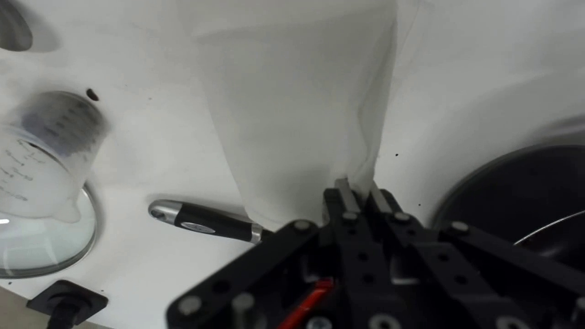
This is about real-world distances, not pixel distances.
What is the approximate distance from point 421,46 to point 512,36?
0.09 metres

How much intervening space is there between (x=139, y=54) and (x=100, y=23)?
35mm

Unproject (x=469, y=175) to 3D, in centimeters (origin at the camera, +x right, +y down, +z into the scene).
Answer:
(21.5, 1.2, 41.1)

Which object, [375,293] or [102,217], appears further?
[102,217]

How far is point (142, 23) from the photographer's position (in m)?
0.27

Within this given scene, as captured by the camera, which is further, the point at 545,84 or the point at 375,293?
the point at 545,84

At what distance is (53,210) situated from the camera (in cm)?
27.2

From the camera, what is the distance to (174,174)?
1.202 feet

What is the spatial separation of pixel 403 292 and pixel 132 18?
0.28m

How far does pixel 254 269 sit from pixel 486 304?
0.197ft

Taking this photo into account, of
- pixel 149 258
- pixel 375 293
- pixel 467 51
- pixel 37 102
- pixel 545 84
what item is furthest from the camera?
pixel 149 258

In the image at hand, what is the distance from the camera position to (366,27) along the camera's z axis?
0.28 metres

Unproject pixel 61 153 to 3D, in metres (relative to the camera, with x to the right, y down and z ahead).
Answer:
(-0.172, -0.009, 0.248)

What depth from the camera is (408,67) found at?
0.32m

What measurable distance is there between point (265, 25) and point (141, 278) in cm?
38.6

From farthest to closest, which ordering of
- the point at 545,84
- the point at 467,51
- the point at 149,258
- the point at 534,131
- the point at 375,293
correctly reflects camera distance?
the point at 149,258 > the point at 534,131 > the point at 545,84 > the point at 467,51 > the point at 375,293

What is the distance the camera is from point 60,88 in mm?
298

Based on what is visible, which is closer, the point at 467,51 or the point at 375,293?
the point at 375,293

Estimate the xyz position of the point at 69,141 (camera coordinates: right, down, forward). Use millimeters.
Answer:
(-174, -18, 260)

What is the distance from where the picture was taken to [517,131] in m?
0.38

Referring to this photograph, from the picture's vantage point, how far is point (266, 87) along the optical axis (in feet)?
0.97

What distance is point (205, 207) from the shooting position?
1.309ft

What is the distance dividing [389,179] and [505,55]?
0.17m
